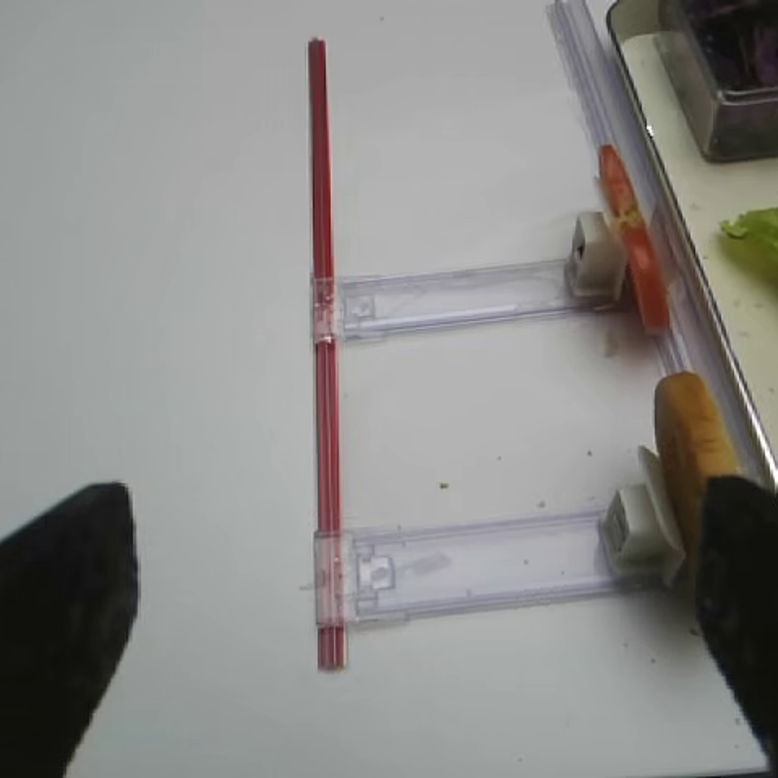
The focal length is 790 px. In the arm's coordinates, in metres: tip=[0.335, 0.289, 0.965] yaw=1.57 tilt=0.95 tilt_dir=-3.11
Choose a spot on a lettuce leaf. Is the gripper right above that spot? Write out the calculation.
Lettuce leaf: at (775, 242)
Where the gripper would land: (434, 734)
Error right in the image ≈ 0.170 m
Error up in the image ≈ 0.209 m
Image right, in the arm's axes = (cos(yaw), sin(yaw)) = (cos(1.57), sin(1.57)) = (0.001, 1.000)
Image up, in the arm's axes = (-sin(yaw), cos(yaw)) = (-1.000, 0.001)
Move = error right · image right + error up · image up = 0.170 · (0.001, 1.000) + 0.209 · (-1.000, 0.001) = (-0.209, 0.170) m
Target = tip + move = (0.335, 0.289) + (-0.209, 0.170) = (0.126, 0.459) m
Distance to move = √((-0.209)² + 0.170²) = 0.269 m
Lined up (within 0.02 m)? 0.269 ≥ 0.02, so no
